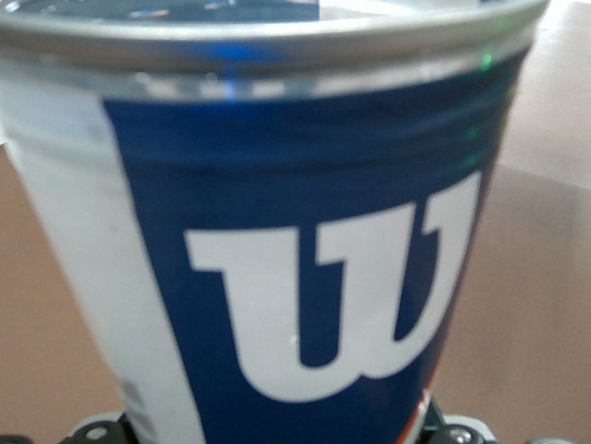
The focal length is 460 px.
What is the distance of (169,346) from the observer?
0.235 feet

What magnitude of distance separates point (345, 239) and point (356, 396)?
3.2cm

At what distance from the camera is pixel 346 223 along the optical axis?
0.063 meters

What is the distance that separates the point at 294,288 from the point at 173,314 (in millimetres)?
18

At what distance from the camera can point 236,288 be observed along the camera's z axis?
0.213ft

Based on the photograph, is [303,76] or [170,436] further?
[170,436]

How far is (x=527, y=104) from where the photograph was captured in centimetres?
53.4

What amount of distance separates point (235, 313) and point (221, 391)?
17 millimetres

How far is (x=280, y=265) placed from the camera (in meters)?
0.063

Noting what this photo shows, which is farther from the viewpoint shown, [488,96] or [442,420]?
[442,420]

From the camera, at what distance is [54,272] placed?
1.044 ft

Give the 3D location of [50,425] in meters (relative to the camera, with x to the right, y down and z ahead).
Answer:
(-0.122, 0.101, 0.231)

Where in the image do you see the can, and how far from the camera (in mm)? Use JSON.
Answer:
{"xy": [291, 246], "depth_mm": 62}

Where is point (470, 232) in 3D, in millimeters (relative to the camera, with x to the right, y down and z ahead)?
(40, 2, 102)

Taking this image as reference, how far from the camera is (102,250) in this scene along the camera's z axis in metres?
0.065

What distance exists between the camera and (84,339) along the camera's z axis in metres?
0.273

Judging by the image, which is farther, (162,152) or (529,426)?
(529,426)

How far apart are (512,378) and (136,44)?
26.2 cm
